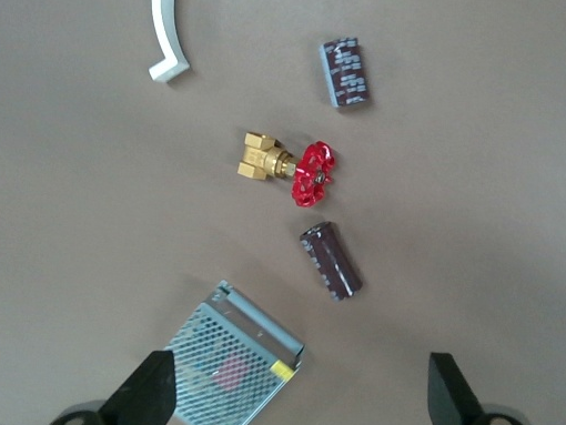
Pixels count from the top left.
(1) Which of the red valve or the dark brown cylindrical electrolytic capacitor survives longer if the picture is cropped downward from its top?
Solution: the dark brown cylindrical electrolytic capacitor
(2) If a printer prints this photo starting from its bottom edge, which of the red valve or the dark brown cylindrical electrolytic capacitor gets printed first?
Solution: the dark brown cylindrical electrolytic capacitor
